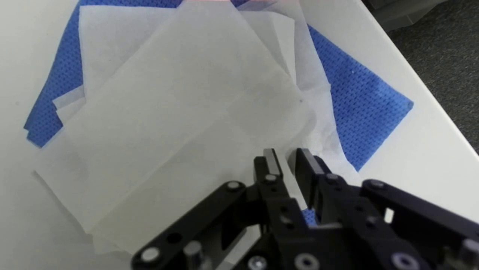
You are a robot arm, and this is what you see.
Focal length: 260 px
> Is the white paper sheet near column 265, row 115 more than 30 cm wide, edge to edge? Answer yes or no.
no
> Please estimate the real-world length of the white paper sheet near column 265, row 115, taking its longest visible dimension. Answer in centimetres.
~20.7 cm
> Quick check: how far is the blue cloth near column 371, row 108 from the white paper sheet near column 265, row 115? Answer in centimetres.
~8.0 cm
